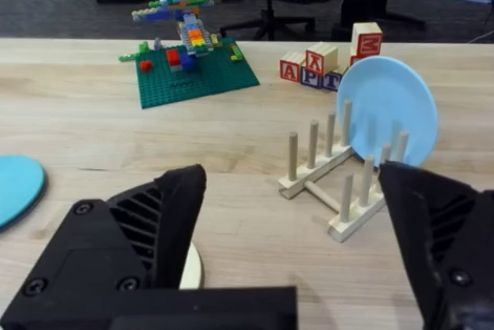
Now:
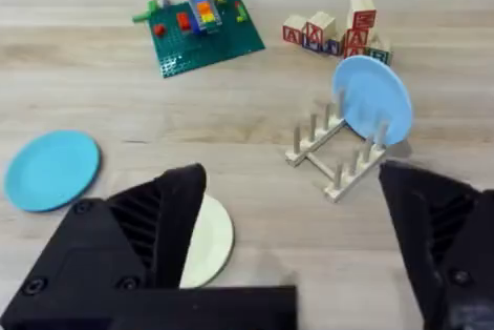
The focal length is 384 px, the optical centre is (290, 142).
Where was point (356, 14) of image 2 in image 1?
[360, 37]
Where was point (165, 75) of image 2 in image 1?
[144, 105]
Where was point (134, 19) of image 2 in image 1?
[121, 58]
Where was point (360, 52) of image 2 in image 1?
hidden
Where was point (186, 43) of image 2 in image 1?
[173, 78]
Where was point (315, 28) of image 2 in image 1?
[315, 57]
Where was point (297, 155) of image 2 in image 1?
[293, 181]
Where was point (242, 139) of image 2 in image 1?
[226, 169]
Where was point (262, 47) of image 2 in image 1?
[256, 84]
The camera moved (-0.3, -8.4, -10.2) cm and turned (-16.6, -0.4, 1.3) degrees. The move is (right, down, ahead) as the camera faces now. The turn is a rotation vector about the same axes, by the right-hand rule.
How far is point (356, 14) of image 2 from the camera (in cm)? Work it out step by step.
Match in image 1: (360, 37)
Lens distortion: small
Corrected for the turn = (360, 37) rotated by (16.6, 0.4, -1.3) degrees = (368, -99)
Parallax in y = -99 − 14 = -113 px
Pixels from centre = -99 − 142 = -241 px
Depth = (focal length × move down − pixels from centre × move ahead) ÷ parallax = (384 × (-8.4) − (-241) × (-10.2)) ÷ (-113) = (-3225.6 − 2458.2) ÷ (-113) = -5683.8 ÷ (-113) = 50.3 cm
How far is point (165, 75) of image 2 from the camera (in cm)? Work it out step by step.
Match in image 1: (144, 105)
Lens distortion: small
Corrected for the turn = (144, 105) rotated by (16.6, 0.4, -1.3) degrees = (134, -10)
Parallax in y = -10 − 75 = -85 px
Pixels from centre = -10 − 142 = -152 px
Depth = (focal length × move down − pixels from centre × move ahead) ÷ parallax = (384 × (-8.4) − (-152) × (-10.2)) ÷ (-85) = (-3225.6 − 1550.4) ÷ (-85) = -4776 ÷ (-85) = 56.2 cm
